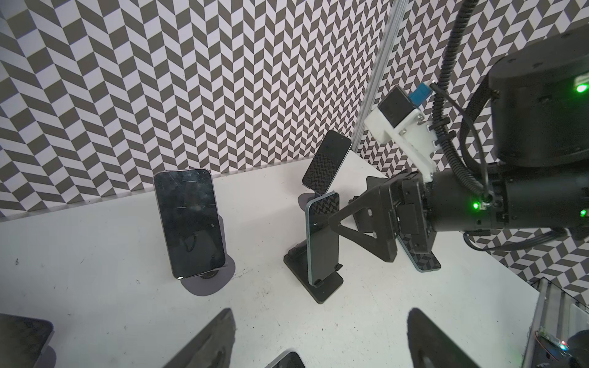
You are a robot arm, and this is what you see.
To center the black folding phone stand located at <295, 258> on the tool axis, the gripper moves 3.7 cm to the left and 20.3 cm down.
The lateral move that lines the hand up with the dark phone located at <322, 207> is 1.5 cm to the right.
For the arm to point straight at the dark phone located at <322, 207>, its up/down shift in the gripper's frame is 6.8 cm down.
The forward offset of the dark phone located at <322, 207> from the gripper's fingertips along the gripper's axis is 22.4 cm.
